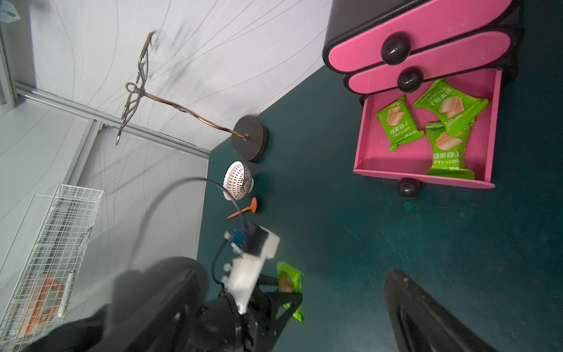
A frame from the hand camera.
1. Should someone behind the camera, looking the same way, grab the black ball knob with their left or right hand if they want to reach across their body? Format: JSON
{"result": "left"}
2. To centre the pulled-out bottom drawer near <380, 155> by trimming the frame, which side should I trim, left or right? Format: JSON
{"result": "left"}
